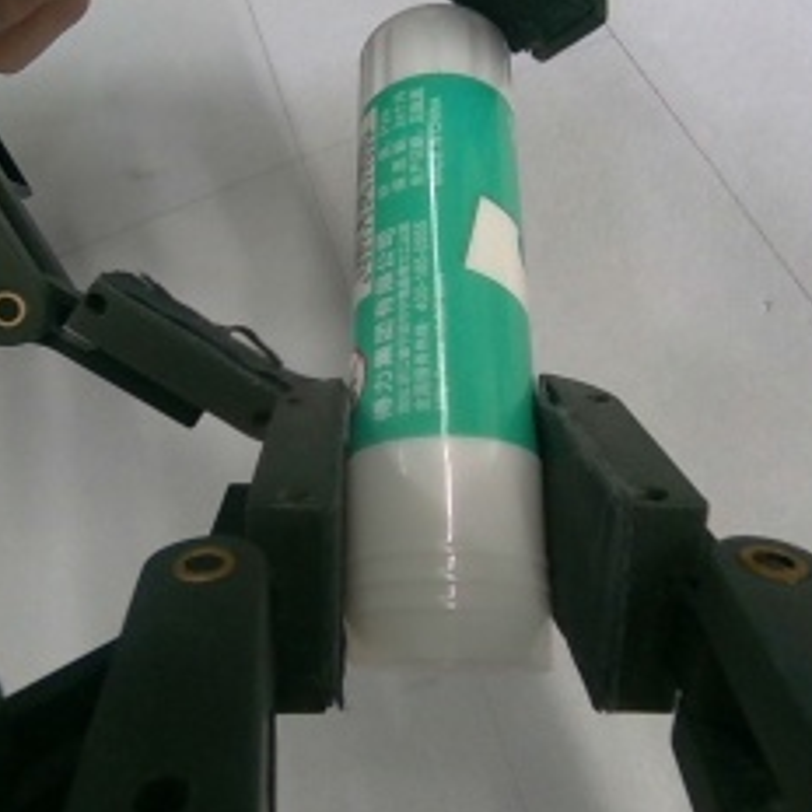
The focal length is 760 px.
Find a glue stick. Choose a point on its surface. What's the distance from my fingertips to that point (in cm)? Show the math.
Where the fingertips would meet: pixel (433, 442), depth: about 11.2 cm
Glue stick: pixel (449, 600), depth: about 7.1 cm
Ahead = object depth - fingertip depth = 7.1 - 11.2 = -4.1 cm
Right of the fingertips: about -0.2 cm
Down from the fingertips: about 1.2 cm
Distance = sqrt(ahead^2 + right^2 + down^2) = sqrt((-4.1)^2 + (-0.2)^2 + 1.2^2) = 4.3 cm
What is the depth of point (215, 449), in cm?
17.8
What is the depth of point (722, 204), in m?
0.17
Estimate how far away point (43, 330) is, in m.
0.10
